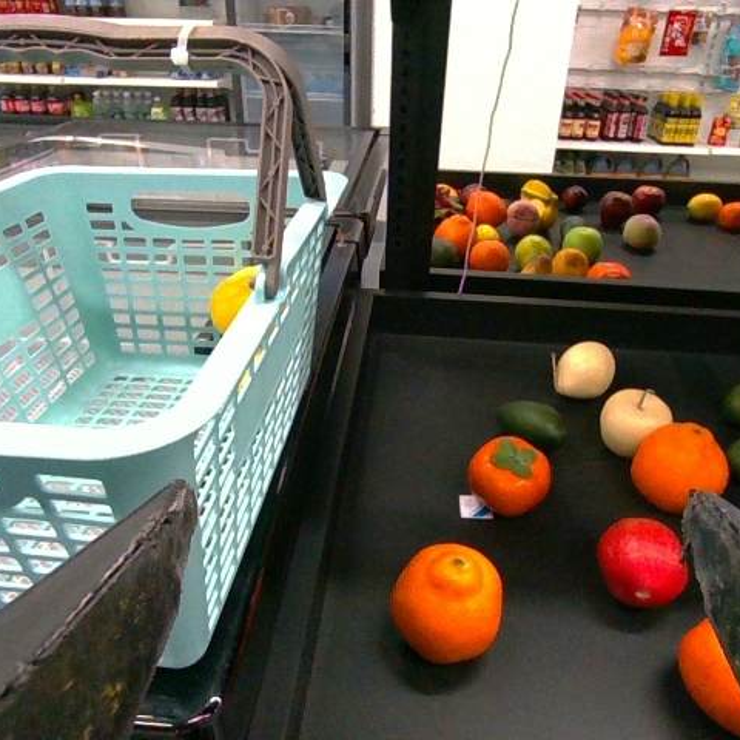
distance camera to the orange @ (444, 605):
47.3cm
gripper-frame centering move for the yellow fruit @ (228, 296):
Left: 13.5cm, then down: 12.5cm
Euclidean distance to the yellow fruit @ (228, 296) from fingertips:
43.2cm
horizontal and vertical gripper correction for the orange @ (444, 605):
Right: 3.8cm, then down: 32.0cm
